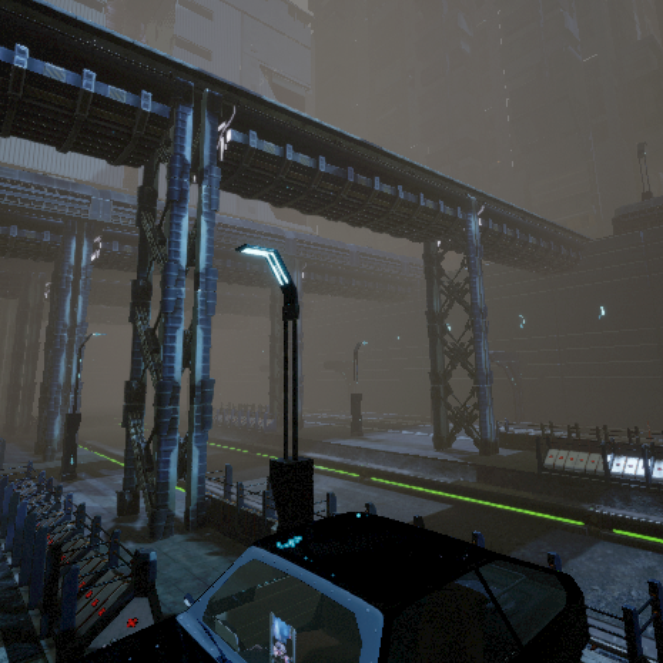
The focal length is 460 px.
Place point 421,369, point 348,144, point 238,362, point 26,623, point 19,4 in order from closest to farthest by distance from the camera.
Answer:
point 26,623 < point 19,4 < point 348,144 < point 421,369 < point 238,362

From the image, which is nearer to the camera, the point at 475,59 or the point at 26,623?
the point at 26,623

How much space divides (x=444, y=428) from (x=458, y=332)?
52.9 feet

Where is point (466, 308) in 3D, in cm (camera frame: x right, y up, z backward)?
(640, 114, -2099)

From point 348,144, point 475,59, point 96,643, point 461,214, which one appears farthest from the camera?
point 475,59

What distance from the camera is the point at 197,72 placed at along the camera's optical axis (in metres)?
12.3

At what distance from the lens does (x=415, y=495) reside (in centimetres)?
1861

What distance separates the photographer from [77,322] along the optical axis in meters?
24.2

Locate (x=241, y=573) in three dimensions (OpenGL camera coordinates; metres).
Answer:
(-1.68, -4.61, -9.47)

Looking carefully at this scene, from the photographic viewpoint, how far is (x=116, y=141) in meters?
12.5

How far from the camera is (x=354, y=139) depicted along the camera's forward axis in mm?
15921

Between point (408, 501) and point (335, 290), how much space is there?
66.9ft

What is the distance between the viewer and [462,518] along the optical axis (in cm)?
1563

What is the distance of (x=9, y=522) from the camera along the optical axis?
1127 cm

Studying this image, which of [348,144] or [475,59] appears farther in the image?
[475,59]

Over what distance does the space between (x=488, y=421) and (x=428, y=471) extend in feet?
11.3

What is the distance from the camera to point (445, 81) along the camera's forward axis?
52577 mm

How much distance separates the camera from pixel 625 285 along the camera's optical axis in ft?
89.0

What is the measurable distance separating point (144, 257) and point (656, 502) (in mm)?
17169

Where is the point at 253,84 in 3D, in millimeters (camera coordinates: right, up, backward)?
(-10839, 34645, -61458)

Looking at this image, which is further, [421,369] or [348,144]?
[421,369]

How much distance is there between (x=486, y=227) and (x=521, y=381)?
48.6ft

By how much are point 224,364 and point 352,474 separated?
5024 centimetres
